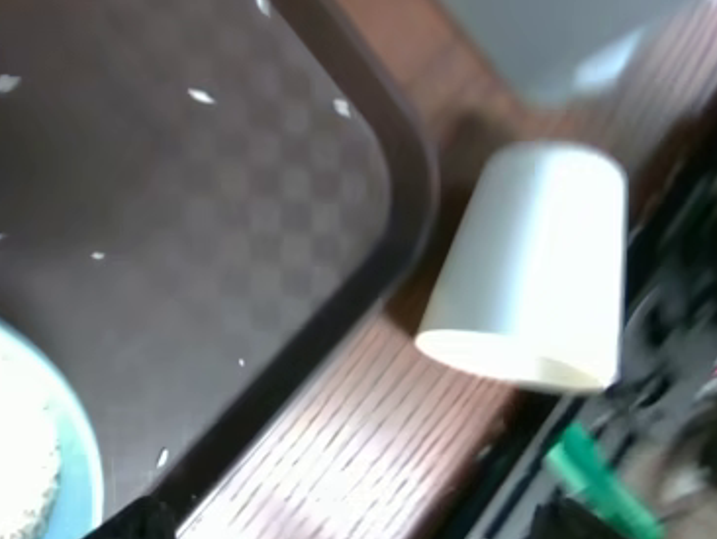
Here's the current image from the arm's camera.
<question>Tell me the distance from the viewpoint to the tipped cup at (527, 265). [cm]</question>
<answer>22.3 cm</answer>
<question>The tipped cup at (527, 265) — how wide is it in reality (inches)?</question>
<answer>2.6 in</answer>
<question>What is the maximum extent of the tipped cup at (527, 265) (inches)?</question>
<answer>4.1 in</answer>
